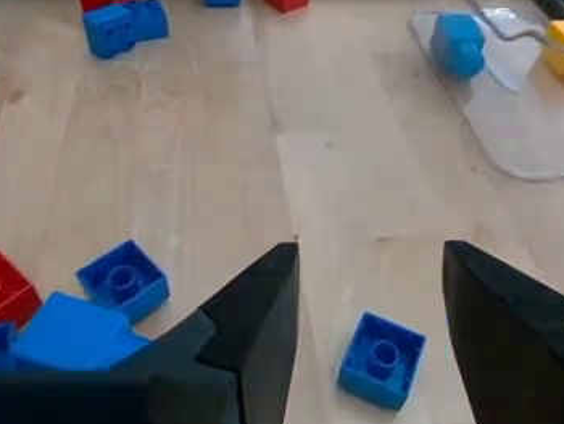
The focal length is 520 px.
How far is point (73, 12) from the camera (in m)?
0.462
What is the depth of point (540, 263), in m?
0.311
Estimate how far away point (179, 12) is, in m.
0.477
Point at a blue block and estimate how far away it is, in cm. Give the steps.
Pixel: (382, 355)
Edges: (366, 400), (397, 322)
Span in pixels = √((397 - 366)² + (400 - 322)²) = 84 px
Real span ≈ 3.8 cm
Depth = focal length · real span / span in pixels = 520 · 3.8 / 84 = 23.5 cm
